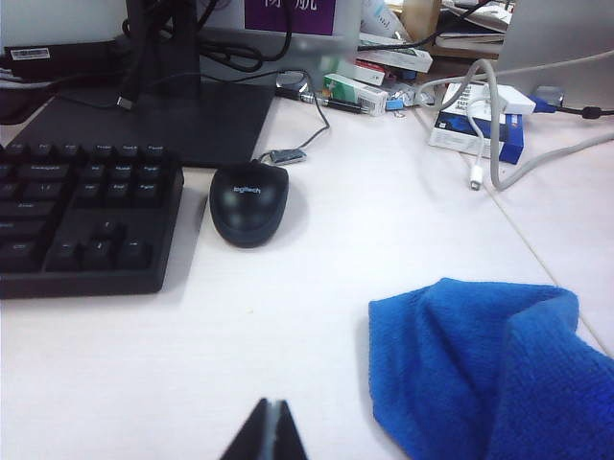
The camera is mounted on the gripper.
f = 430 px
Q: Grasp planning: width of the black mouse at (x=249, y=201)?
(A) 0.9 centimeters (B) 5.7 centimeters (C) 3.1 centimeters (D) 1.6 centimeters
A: B
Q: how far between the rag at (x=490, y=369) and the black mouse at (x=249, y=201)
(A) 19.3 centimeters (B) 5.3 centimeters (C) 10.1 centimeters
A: A
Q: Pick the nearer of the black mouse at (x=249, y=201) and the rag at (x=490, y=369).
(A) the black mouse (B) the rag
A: B
